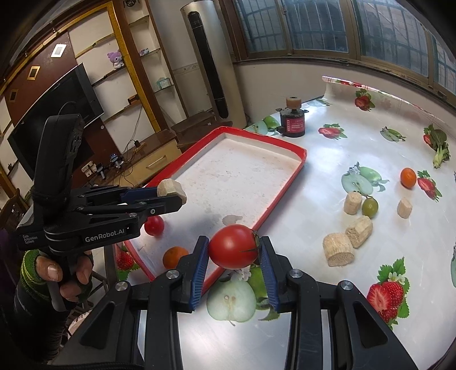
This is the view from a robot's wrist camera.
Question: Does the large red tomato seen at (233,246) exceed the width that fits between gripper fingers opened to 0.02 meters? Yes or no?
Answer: Yes

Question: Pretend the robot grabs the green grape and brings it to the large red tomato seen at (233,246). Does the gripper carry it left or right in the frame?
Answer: Left

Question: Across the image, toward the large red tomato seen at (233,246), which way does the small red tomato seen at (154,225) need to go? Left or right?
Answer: Right

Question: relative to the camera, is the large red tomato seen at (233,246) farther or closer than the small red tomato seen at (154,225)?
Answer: Closer

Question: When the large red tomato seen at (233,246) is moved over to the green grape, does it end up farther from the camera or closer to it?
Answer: Farther

